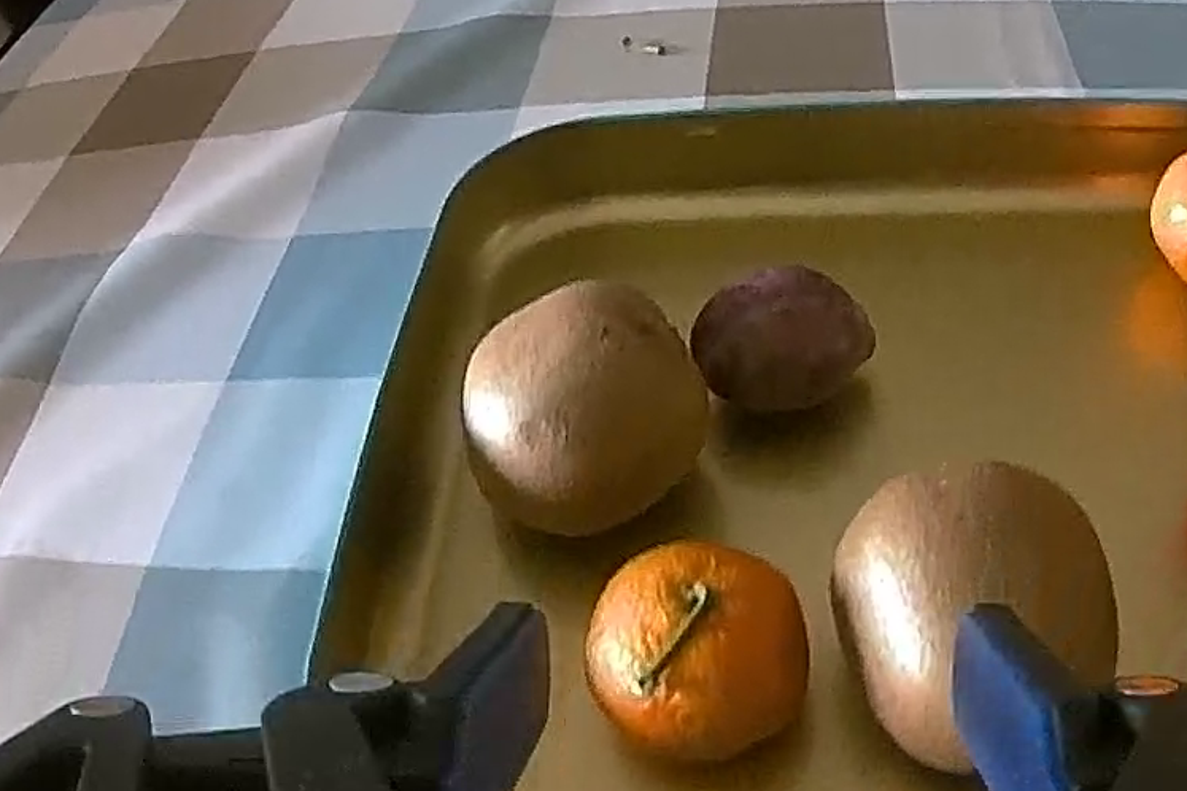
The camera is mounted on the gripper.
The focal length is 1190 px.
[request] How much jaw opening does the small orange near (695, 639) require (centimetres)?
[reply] Roughly 4.1 cm
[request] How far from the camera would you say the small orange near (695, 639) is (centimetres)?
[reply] Roughly 20.7 cm
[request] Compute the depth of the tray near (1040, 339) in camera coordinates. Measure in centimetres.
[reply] Roughly 29.7 cm
